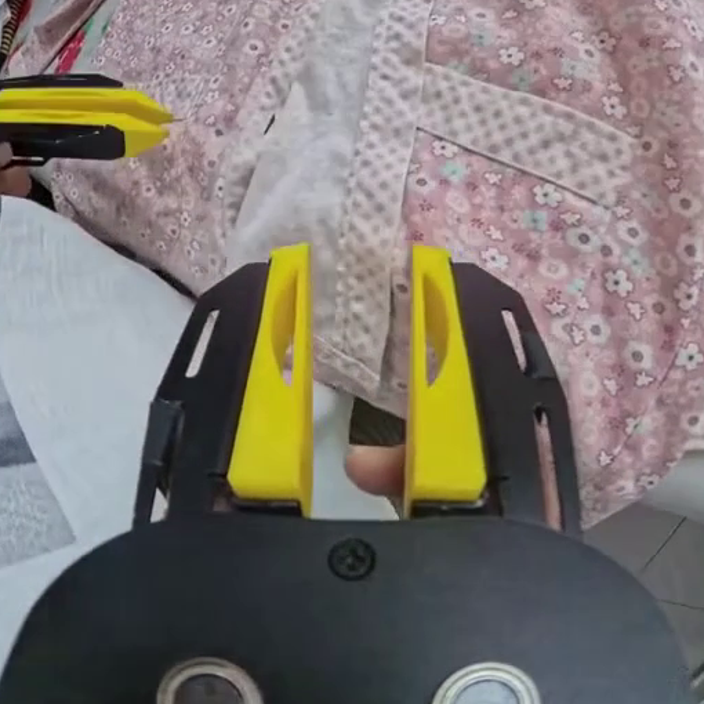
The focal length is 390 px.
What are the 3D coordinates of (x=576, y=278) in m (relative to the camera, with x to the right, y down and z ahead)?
(0.094, -0.026, 0.146)

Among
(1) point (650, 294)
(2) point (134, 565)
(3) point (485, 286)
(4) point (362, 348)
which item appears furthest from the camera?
(4) point (362, 348)

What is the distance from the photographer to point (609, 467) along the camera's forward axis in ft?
0.50

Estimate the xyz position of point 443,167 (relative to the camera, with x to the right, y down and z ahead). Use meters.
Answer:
(0.043, -0.081, 0.158)

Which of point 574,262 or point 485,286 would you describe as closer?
point 485,286

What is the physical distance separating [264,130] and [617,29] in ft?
0.62

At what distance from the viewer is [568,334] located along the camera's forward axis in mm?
150

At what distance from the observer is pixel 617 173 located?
0.13m

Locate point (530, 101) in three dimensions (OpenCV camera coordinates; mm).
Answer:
(83, -106, 137)

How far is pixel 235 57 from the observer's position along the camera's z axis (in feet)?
0.62

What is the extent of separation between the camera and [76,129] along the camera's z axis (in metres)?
0.13

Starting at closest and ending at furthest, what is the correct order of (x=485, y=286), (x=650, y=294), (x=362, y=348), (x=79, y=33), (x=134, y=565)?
1. (x=134, y=565)
2. (x=485, y=286)
3. (x=650, y=294)
4. (x=362, y=348)
5. (x=79, y=33)

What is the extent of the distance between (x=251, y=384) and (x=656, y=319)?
156mm

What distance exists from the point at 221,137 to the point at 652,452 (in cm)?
27.5

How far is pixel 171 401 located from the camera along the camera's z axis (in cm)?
7.5

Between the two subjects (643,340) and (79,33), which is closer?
(643,340)

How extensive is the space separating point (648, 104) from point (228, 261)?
0.735 feet

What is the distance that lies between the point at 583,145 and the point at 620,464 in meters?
0.14

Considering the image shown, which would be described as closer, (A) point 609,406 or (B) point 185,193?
(A) point 609,406

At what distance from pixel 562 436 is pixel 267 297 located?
0.07m

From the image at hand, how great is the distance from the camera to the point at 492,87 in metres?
0.14

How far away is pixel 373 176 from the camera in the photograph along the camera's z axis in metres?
0.17

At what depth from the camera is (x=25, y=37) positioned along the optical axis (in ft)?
1.13
